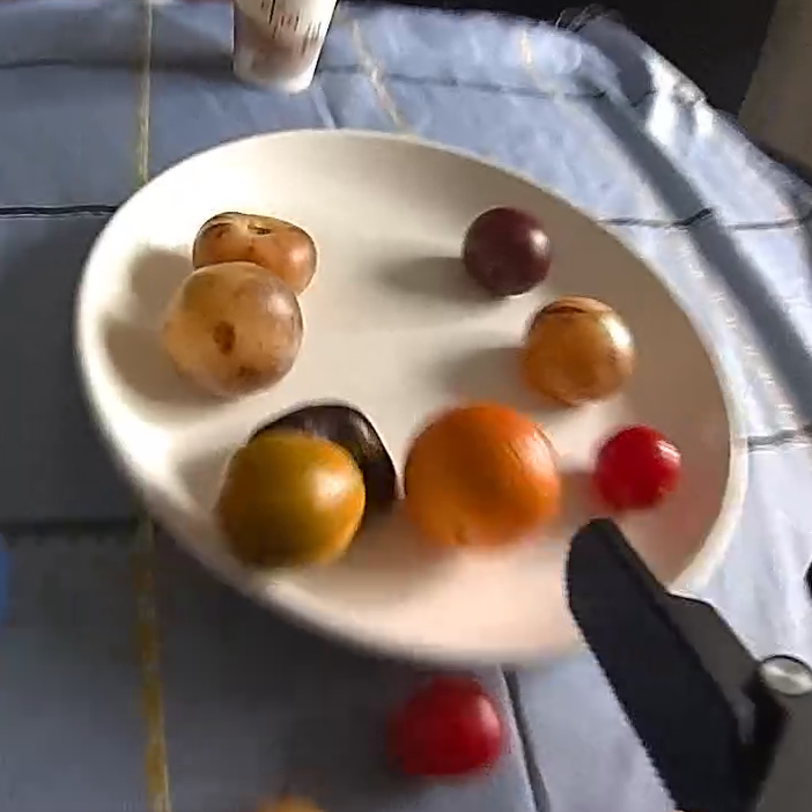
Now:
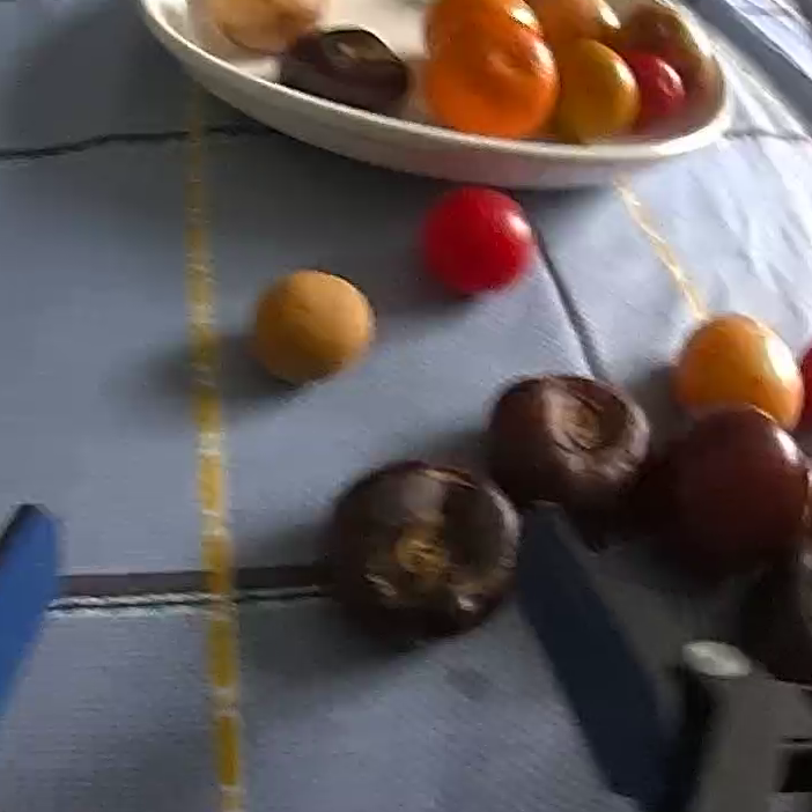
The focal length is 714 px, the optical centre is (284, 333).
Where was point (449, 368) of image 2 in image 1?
out of view
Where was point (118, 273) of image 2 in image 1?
[68, 741]
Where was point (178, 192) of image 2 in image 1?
[126, 622]
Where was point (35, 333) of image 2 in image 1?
out of view
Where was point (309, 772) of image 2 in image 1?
out of view
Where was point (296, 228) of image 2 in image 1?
[257, 685]
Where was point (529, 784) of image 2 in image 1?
out of view
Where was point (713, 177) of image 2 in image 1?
hidden
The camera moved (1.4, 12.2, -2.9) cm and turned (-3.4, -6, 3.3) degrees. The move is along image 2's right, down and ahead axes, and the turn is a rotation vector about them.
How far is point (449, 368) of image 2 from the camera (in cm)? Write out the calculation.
In image 1: out of view, so can't triangulate
Estimated depth ≈ 18.6 cm
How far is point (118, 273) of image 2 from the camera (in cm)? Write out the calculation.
In image 1: (68, 741)
Lens distortion: too large to triangulate
Estimated depth ≈ 20.5 cm
